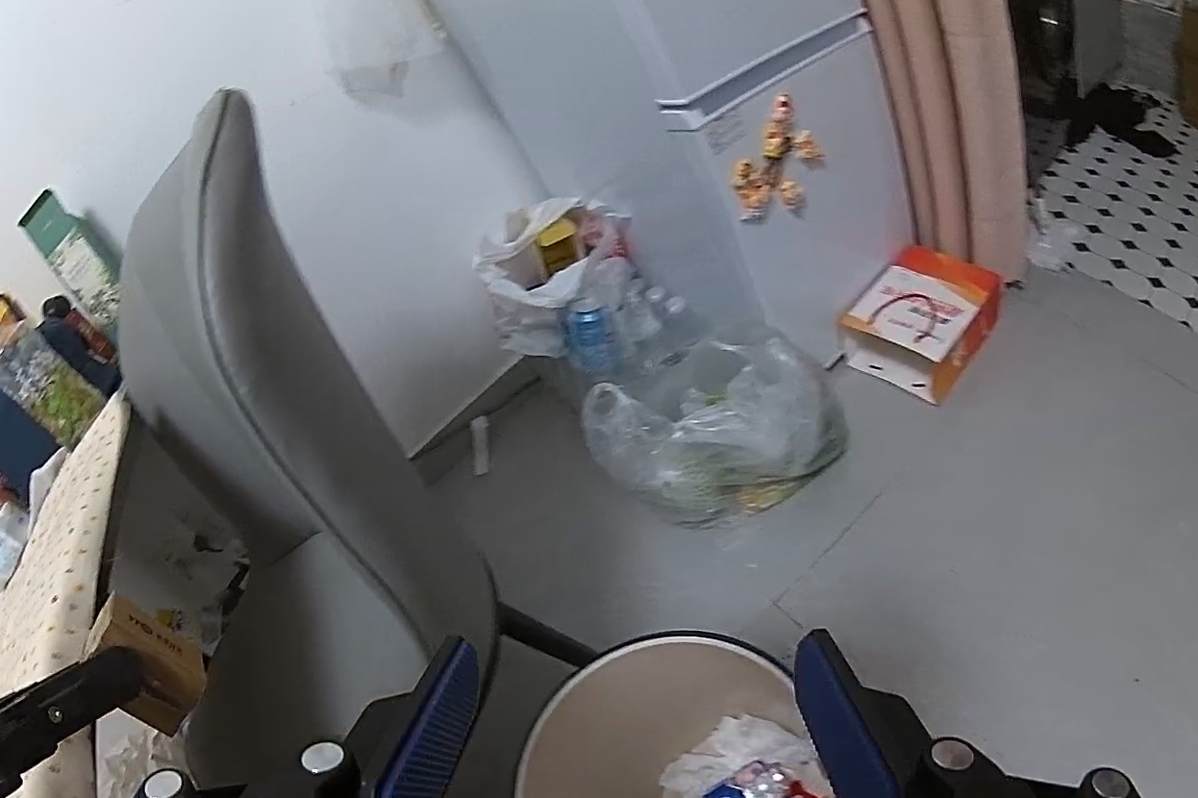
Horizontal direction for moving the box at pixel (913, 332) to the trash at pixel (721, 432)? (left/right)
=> Left
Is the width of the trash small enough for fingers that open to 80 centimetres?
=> Yes
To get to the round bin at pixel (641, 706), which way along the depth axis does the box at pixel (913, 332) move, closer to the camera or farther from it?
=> Closer
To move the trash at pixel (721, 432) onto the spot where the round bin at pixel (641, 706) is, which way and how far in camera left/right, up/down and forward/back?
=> Left by 11.7 centimetres / down by 26.9 centimetres / back by 33.4 centimetres
